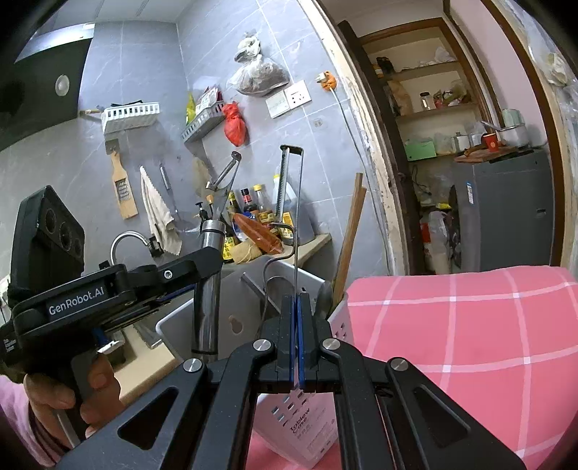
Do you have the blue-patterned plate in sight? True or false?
False.

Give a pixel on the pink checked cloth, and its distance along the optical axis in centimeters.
462,332, 19.0 centimeters

